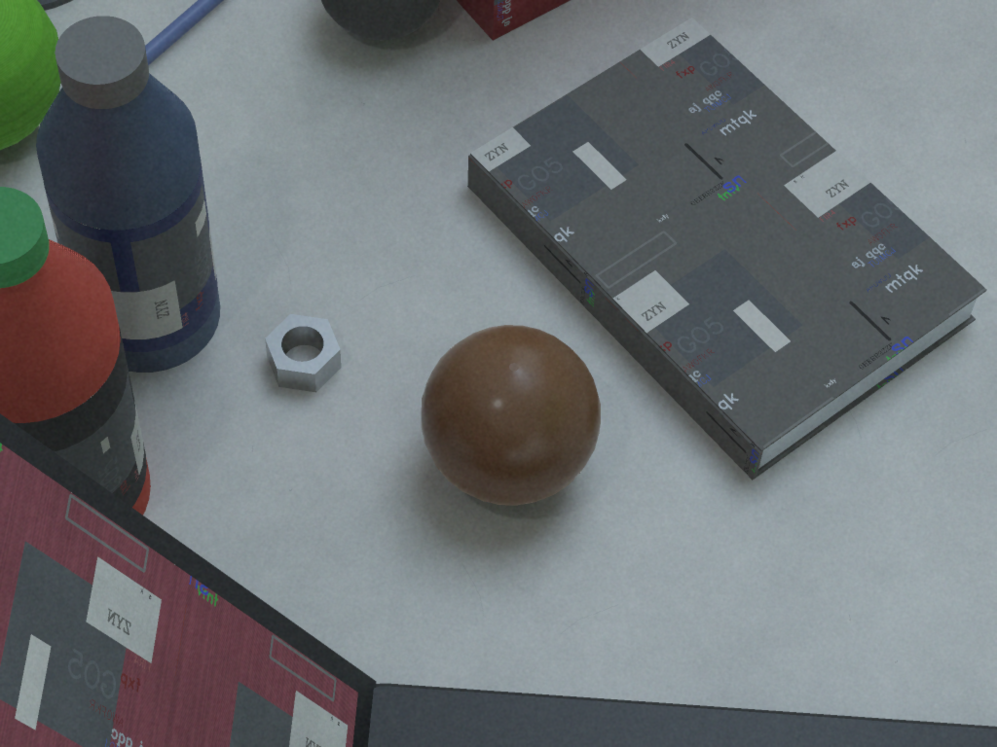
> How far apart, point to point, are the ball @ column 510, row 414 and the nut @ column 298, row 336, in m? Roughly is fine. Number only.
0.12
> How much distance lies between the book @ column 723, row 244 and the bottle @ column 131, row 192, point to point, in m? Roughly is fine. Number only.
0.24
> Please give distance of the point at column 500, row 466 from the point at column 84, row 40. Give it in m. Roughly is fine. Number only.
0.21
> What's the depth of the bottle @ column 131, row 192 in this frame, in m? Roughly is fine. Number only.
0.77
